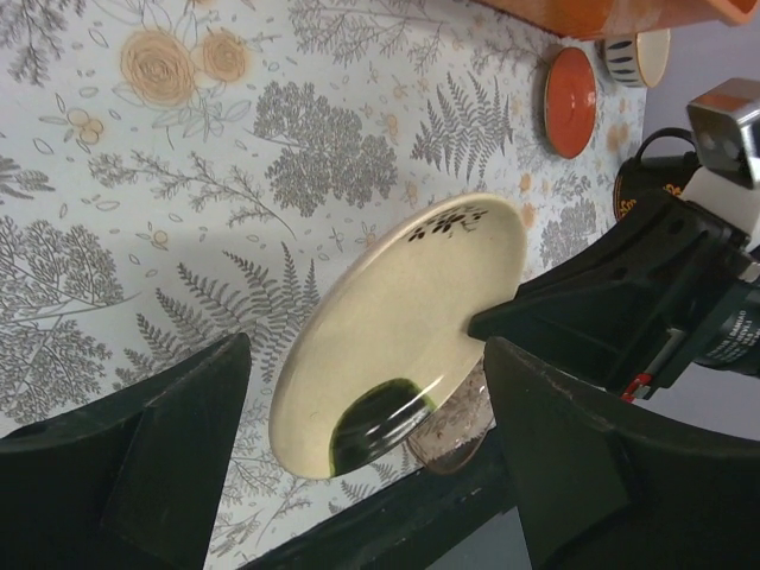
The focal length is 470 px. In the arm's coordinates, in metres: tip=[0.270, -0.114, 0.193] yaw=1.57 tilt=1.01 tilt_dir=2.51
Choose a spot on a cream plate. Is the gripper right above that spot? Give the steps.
Cream plate: at (384, 349)
Where the gripper would land: (320, 333)
Error right in the picture ≈ 0.055 m
Error up in the picture ≈ -0.020 m
Picture right, in the arm's axes = (cos(yaw), sin(yaw)) = (cos(1.57), sin(1.57)) = (0.001, 1.000)
Picture up, in the arm's axes = (-sin(yaw), cos(yaw)) = (-1.000, 0.001)
Move = error right * picture right + error up * picture up = 0.055 * (0.001, 1.000) + (-0.020) * (-1.000, 0.001) = (0.020, 0.055) m
Target = tip + move = (0.270, -0.114) + (0.020, 0.055) = (0.290, -0.059) m
Distance to move = sqrt(0.020^2 + 0.055^2) = 0.059 m
Lined up (within 0.02 m)? 0.059 >= 0.02, so no
